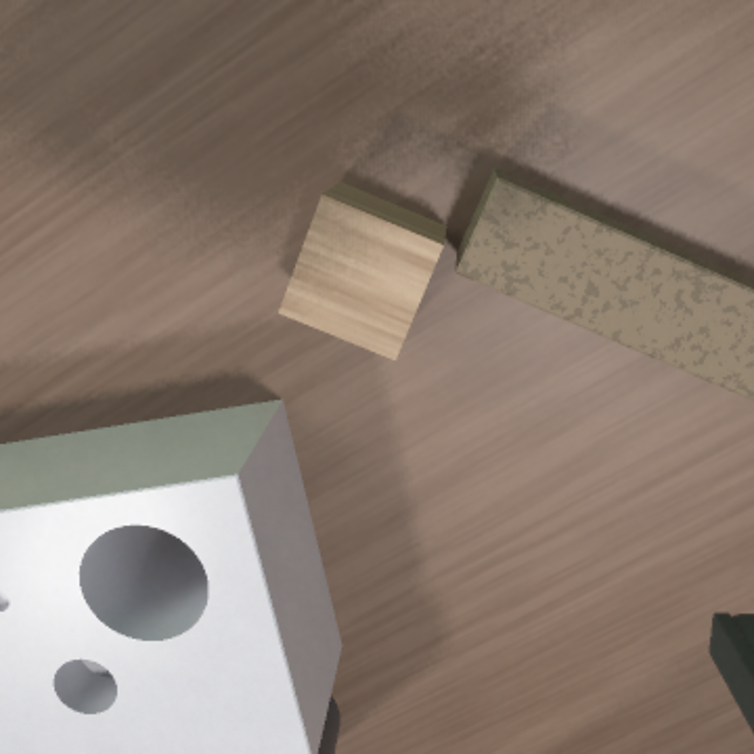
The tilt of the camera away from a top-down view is 19 deg.
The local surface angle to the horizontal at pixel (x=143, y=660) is 0 deg.
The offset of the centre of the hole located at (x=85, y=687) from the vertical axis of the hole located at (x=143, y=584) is 3 centimetres.
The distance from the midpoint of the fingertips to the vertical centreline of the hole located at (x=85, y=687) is 12 centimetres.
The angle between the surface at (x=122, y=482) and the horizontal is 89 deg.
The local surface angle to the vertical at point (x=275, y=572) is 1 deg.
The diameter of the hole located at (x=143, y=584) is 3 centimetres.
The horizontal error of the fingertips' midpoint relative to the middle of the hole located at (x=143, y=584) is 8 centimetres.
